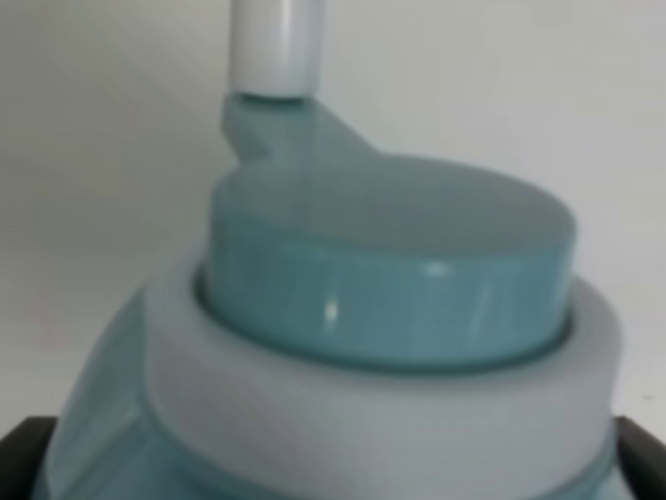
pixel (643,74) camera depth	0.238m.
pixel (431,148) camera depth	0.237m.
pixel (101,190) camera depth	0.236m.
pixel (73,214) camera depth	0.236m.
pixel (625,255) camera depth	0.241m.
